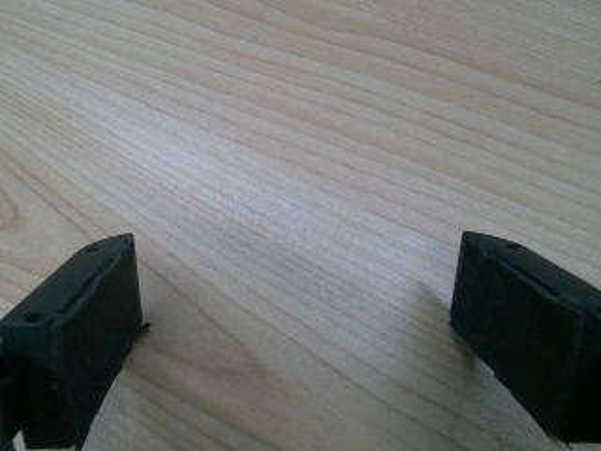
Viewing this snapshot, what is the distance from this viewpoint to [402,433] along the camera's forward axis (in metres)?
0.09

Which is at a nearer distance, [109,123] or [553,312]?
[553,312]

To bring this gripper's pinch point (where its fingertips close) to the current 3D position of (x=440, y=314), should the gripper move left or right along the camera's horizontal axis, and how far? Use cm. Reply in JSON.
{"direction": "right", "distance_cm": 3.7}

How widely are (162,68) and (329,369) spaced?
11.5 centimetres

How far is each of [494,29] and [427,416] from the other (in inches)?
5.82

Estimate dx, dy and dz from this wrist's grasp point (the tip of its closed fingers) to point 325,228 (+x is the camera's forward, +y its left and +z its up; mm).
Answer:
(3, -9, 6)

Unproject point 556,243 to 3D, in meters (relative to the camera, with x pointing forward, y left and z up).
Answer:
(0.121, -0.071, -0.005)

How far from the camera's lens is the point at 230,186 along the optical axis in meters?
0.12

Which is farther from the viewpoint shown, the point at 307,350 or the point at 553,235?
the point at 553,235

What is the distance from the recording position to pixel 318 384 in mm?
96

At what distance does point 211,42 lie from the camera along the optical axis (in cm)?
15.1

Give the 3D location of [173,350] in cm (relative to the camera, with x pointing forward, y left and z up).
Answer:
(9.6, 3.1, -3.0)

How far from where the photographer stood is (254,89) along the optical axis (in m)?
0.14

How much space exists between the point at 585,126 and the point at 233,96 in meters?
0.12

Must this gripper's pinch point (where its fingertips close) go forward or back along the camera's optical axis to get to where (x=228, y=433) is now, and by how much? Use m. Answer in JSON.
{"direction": "back", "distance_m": 0.024}

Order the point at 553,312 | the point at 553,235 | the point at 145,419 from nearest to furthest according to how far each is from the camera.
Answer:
1. the point at 553,312
2. the point at 145,419
3. the point at 553,235

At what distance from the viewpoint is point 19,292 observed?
0.323ft

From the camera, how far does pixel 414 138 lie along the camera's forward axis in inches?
5.34

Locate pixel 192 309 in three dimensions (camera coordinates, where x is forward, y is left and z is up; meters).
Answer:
(0.101, 0.027, -0.021)

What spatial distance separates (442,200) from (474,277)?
45mm

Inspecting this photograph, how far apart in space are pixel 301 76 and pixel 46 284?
112 mm

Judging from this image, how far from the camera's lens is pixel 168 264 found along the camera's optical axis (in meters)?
0.11

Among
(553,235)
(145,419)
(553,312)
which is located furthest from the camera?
(553,235)

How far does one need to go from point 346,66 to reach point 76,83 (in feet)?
0.32

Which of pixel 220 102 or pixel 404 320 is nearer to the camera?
pixel 404 320

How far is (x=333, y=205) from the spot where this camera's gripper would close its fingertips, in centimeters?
1.8

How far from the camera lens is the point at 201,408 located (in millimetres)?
90
